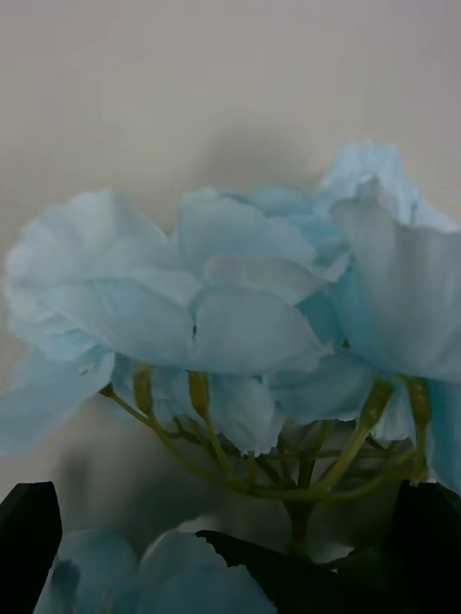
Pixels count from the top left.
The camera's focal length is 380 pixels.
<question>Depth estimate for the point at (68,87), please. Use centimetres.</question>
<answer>10.1 centimetres</answer>
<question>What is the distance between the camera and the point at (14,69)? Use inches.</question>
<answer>3.8 inches</answer>
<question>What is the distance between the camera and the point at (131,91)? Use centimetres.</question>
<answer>10.4 centimetres</answer>
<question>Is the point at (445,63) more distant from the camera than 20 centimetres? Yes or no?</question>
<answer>no</answer>
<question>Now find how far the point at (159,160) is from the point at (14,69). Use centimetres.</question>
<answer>4.2 centimetres</answer>
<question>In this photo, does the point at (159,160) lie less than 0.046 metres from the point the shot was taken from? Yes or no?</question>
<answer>no</answer>
